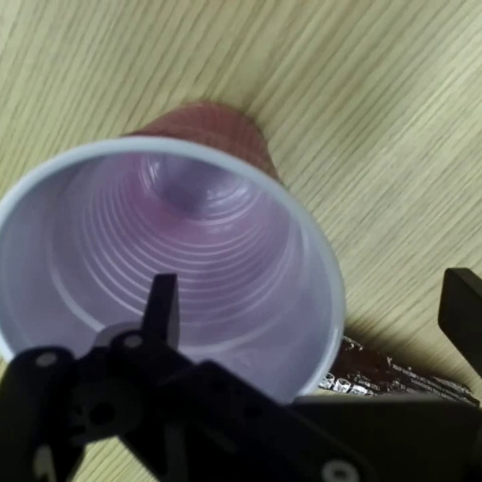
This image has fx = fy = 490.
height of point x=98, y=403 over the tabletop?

14.4 centimetres.

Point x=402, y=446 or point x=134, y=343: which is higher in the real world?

Point x=402, y=446.

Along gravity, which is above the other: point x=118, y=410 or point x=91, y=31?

Point x=118, y=410.

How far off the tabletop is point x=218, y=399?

15.4 centimetres.

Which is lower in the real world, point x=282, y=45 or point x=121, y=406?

Point x=282, y=45.

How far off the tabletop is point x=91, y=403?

14.5 centimetres.

